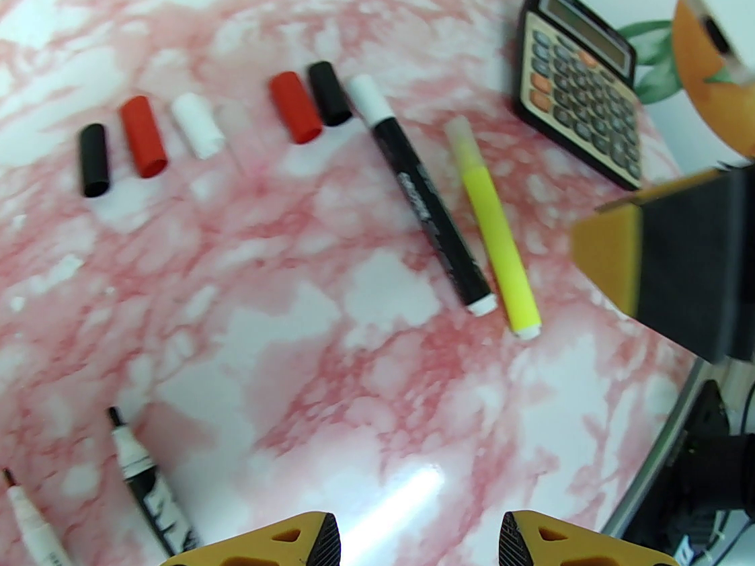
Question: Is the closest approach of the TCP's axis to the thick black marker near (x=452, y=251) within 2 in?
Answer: yes

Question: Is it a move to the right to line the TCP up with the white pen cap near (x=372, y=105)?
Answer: no

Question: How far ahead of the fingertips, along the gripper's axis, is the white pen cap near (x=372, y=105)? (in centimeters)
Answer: 18.5

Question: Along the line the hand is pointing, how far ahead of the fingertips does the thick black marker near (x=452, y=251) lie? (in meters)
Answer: 0.149

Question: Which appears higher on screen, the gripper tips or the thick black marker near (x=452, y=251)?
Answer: the thick black marker near (x=452, y=251)

